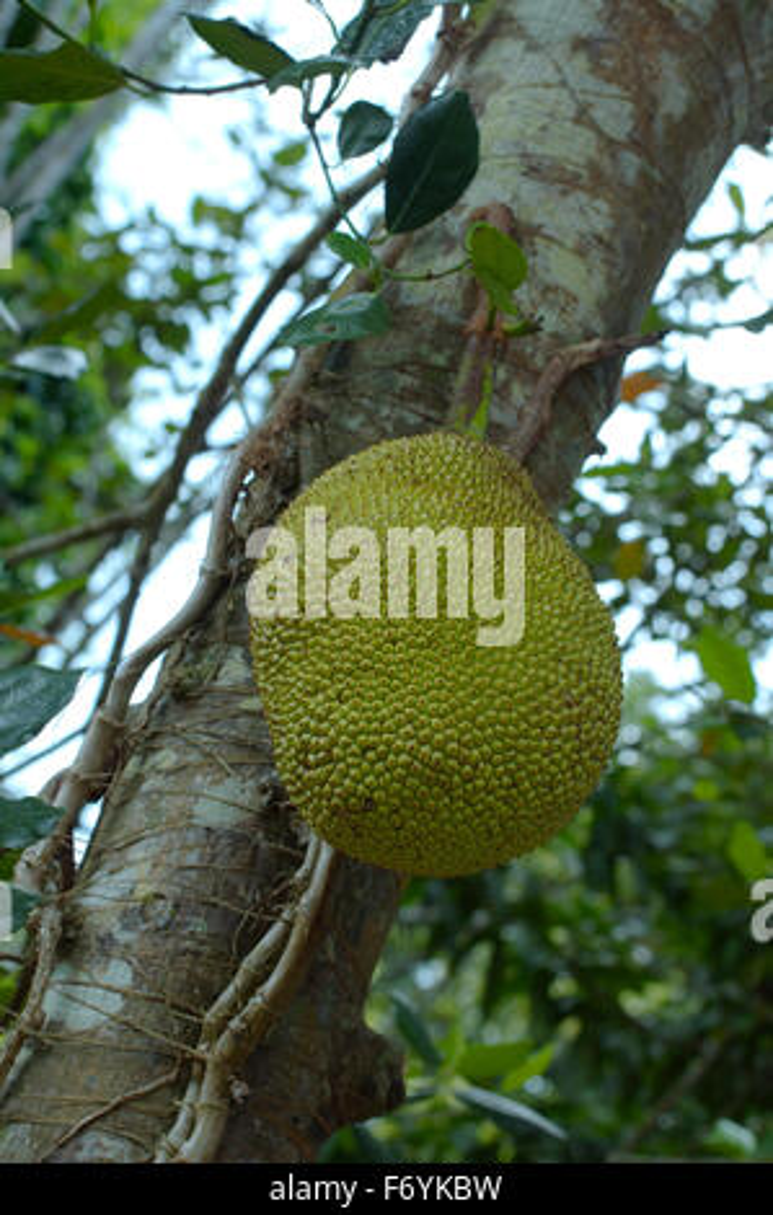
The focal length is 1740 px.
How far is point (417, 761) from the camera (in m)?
1.17
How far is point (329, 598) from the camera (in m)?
1.24
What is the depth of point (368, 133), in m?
1.36
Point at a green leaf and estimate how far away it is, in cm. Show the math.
Location: (430, 164)
Edge pixels: (399, 231), (464, 94)
Span in pixels = sqrt((464 - 399)**2 + (231 - 94)**2) = 152 px
Real span ~ 11.6 cm
Distance = focal length * real span / span in pixels = 1740 * 11.6 / 152 = 132.8 cm
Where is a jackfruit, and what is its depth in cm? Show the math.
Location: (430, 665)
Edge pixels: (383, 443), (476, 867)
Span in pixels = sqrt((476 - 383)**2 + (867 - 443)**2) = 434 px
Real span ~ 30.3 cm
Distance = focal length * real span / span in pixels = 1740 * 30.3 / 434 = 121.5 cm
